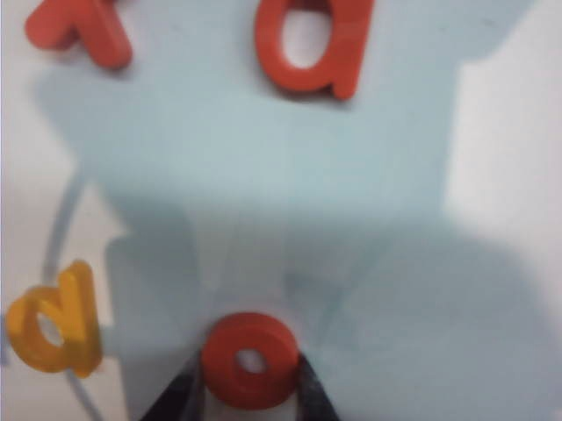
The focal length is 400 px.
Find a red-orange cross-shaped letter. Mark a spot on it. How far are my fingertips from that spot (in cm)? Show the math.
Where the fingertips would meet: pixel (248, 364), depth ≈ 9.6 cm
Red-orange cross-shaped letter: pixel (57, 22), depth ≈ 7.9 cm
Ahead = object depth − fingertip depth = 7.9 − 9.6 = -1.7 cm
Right of the fingertips ≈ -3.6 cm
Down from the fingertips ≈ -7.4 cm
Distance = √(ahead² + right² + down²) = √((-1.7)² + (-3.6)² + (-7.4)²) = 8.4 cm
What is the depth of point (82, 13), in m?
0.08
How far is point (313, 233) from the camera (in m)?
0.09
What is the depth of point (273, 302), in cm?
9.8
